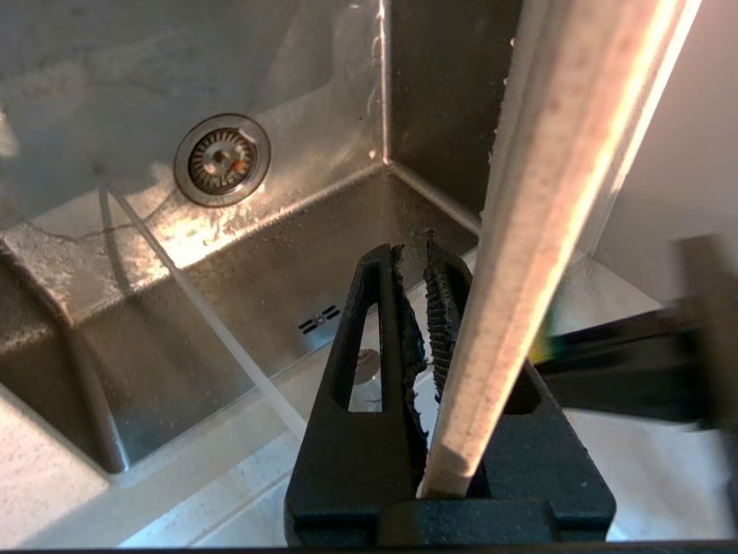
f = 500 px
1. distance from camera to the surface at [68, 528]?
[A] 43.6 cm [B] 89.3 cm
A
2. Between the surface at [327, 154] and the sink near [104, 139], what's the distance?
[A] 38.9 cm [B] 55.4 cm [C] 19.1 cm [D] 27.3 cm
D
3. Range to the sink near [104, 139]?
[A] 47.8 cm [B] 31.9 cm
A
